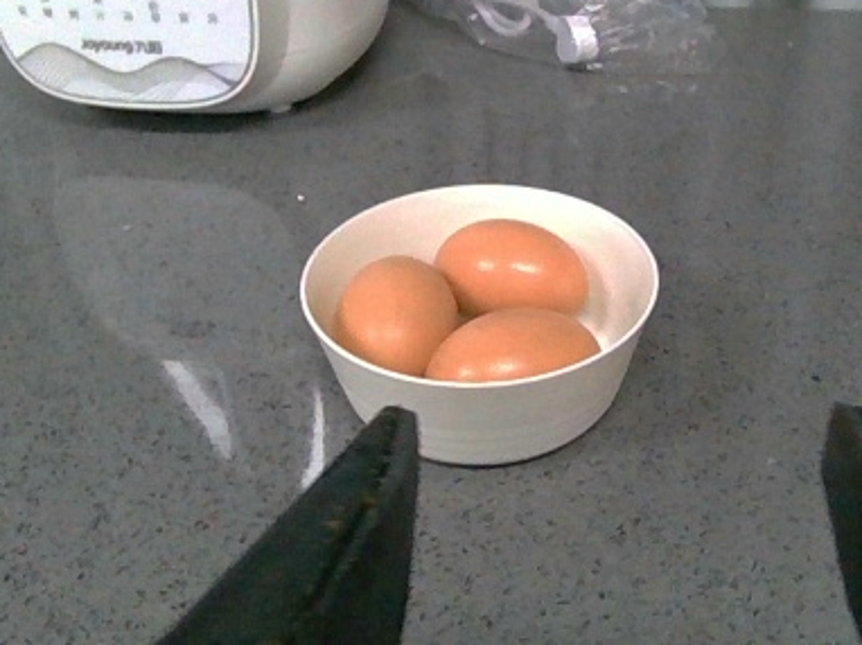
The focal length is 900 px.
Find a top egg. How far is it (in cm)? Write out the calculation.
Position in the image: (497, 262)
Opposite edges: (436, 268), (583, 264)
Span in pixels = √((583 - 436)² + (268 - 264)²) = 147 px
Physical span ≈ 5.3 cm
Depth = focal length · physical span / span in pixels = 900 · 5.3 / 147 = 32.4 cm
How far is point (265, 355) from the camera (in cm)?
33.8
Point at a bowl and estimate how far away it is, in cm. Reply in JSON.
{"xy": [508, 420], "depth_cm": 26.6}
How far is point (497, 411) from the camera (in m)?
0.261
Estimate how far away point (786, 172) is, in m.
0.471
